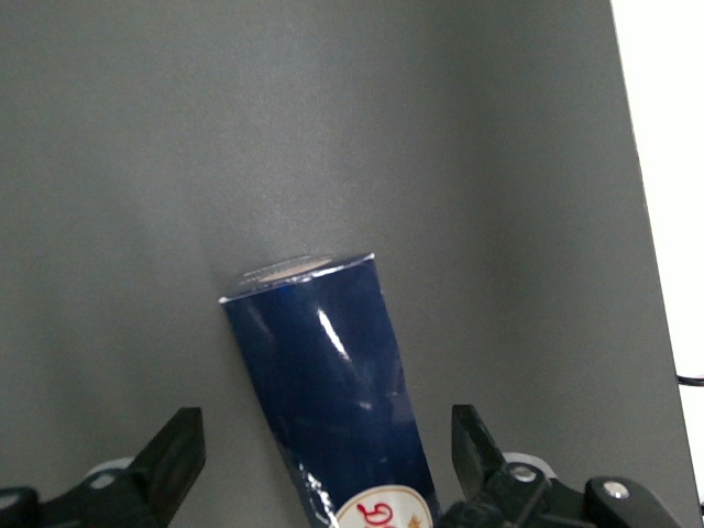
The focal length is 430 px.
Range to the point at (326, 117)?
Maybe 22.2 cm.

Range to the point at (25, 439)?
Maybe 19.9 cm.

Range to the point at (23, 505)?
Maybe 9.7 cm.

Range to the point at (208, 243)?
Maybe 20.7 cm.

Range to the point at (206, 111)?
Maybe 20.0 cm.

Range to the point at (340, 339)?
Maybe 13.4 cm.

